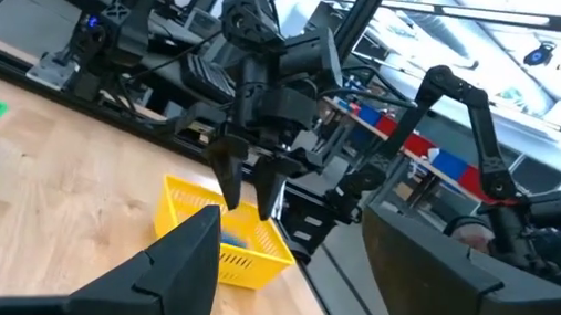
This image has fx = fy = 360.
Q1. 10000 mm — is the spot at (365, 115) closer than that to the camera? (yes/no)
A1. yes

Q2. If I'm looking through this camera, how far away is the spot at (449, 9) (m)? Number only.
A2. 4.296

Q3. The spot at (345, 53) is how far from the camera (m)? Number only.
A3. 0.669

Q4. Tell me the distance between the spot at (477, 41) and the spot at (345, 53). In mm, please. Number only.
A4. 4634

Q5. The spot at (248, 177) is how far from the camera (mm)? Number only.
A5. 737

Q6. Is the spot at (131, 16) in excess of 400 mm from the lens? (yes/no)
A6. yes

